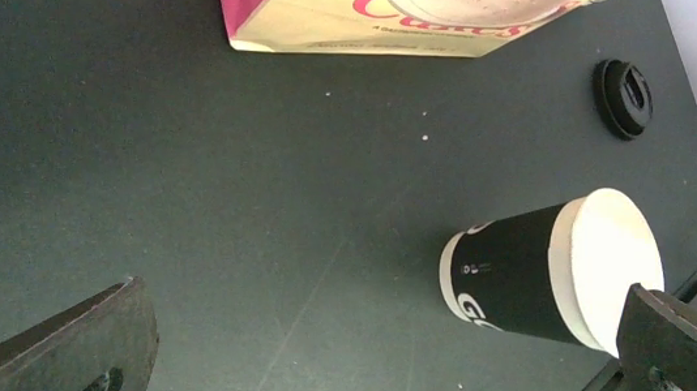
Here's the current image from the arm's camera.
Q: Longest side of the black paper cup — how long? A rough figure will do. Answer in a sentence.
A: The longest side of the black paper cup is approximately 12 cm.
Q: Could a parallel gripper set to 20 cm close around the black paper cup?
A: yes
